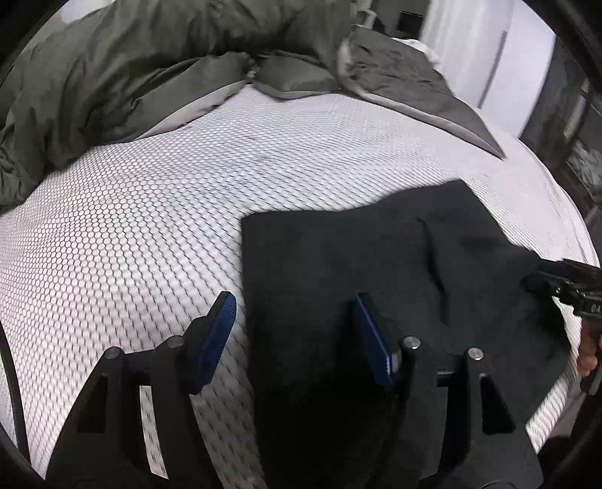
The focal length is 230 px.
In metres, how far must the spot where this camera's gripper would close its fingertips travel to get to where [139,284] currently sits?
0.131

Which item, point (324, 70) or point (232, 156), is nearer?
point (232, 156)

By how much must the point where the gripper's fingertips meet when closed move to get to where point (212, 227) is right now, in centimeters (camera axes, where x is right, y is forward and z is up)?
(-7.4, 7.0, 4.8)

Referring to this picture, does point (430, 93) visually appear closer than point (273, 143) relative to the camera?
No

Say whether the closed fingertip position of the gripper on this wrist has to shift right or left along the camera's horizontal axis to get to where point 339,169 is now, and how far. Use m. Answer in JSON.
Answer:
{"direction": "right", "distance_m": 0.055}

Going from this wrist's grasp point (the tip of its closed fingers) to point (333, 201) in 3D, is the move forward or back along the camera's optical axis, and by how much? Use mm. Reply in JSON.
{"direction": "forward", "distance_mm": 99}

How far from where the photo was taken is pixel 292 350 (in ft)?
0.339

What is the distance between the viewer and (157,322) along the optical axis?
141 millimetres

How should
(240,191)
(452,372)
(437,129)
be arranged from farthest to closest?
(437,129)
(240,191)
(452,372)

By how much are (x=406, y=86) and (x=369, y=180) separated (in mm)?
465

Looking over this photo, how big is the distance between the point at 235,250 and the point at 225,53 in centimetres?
48.9

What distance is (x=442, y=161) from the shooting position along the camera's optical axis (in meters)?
0.314

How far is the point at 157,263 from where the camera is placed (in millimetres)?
172

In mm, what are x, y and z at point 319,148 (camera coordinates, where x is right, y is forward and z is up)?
(34, 295, 127)

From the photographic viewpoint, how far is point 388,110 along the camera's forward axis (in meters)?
0.434

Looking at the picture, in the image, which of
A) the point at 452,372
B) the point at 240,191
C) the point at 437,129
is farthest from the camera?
the point at 437,129

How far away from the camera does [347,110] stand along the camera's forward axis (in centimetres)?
40.3

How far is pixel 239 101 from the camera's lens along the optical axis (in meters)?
0.393

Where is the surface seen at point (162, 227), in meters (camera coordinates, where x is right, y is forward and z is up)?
(-0.125, 0.195, 0.014)

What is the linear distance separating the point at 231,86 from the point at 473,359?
533 mm

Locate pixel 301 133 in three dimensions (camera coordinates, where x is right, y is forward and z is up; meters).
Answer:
(0.011, 0.319, 0.162)

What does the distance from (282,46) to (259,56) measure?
0.221 ft

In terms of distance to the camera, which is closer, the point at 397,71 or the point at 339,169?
the point at 339,169

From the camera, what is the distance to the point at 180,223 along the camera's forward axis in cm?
19.9

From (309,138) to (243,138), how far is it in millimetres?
94

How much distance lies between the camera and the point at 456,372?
0.055 metres

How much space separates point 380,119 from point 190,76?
0.379m
